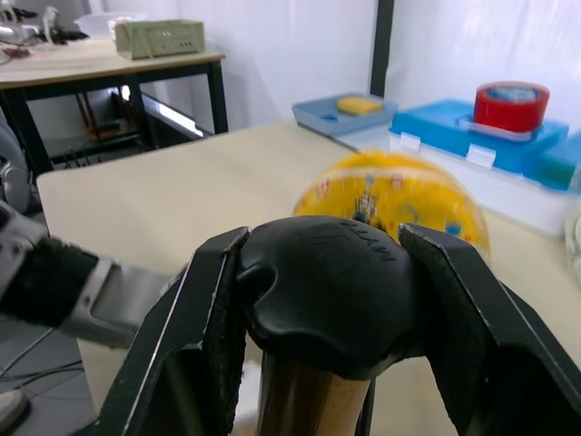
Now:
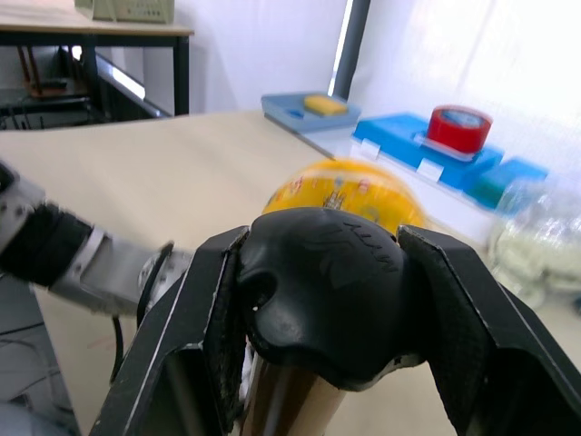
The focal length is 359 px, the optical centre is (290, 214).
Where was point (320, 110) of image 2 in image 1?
[354, 110]
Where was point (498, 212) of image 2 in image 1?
[572, 193]
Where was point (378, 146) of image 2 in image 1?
[418, 138]
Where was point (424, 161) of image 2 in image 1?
[472, 147]
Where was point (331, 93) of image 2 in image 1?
[368, 92]
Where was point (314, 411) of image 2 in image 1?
on the gripper
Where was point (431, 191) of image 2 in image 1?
[485, 179]
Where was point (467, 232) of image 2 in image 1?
[534, 221]
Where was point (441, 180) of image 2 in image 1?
[496, 165]
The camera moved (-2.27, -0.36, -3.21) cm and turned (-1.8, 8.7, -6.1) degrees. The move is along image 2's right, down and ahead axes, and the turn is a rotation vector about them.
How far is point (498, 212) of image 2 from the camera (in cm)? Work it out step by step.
Match in image 1: (572, 193)
Lens distortion: small
Corrected for the turn = (572, 193) rotated by (1.8, -8.7, 6.1) degrees = (494, 209)
Parallax in x = 494 − 498 = -4 px, too small to triangulate
Depth by eye ≈ 46.9 cm
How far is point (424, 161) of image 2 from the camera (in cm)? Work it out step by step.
Match in image 1: (472, 147)
Lens distortion: small
Corrected for the turn = (472, 147) rotated by (1.8, -8.7, 6.1) degrees = (415, 156)
Parallax in x = 415 − 424 = -9 px, too small to triangulate
Depth by eye ≈ 54.6 cm
